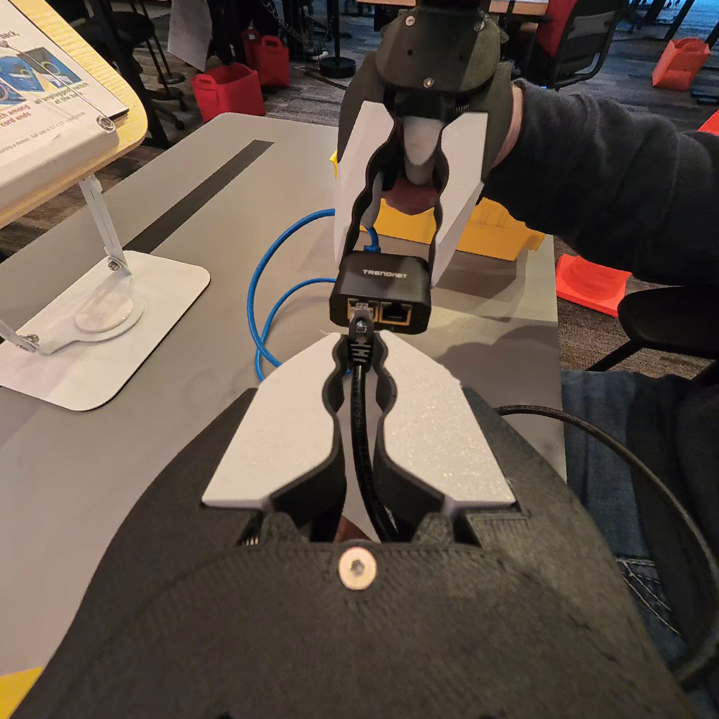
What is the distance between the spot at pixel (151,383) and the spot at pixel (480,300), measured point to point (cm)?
~40.4 cm
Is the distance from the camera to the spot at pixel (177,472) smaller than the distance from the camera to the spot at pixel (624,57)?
Yes
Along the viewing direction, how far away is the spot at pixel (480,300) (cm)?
The camera is 39.8 cm from the spot at pixel (480,300).
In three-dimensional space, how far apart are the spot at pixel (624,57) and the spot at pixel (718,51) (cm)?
My estimate is 118.5 cm.
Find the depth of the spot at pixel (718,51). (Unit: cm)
The spot at pixel (718,51) sits about 359.2 cm away.
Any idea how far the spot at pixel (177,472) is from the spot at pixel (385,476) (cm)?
Around 4.8 cm.
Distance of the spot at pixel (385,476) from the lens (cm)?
Roughly 7.0 cm from the viewpoint.
